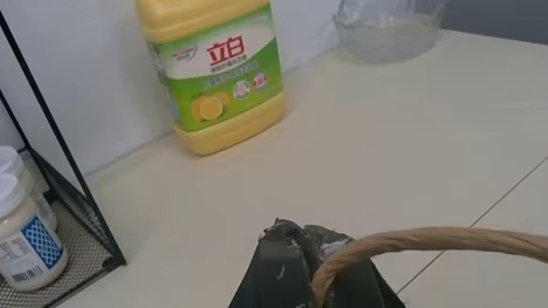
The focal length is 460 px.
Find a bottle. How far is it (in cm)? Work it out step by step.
Position in the image: (207, 25)
Endpoints: (150, 49), (270, 5)
Size in the image = sqrt((270 - 150)^2 + (49 - 5)^2) = 128 px
Real size ≈ 14.1 cm
Depth = focal length * real size / size in the image = 460 * 14.1 / 128 = 50.7 cm
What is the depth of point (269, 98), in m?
0.57
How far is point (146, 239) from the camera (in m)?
0.47
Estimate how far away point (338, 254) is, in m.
0.07
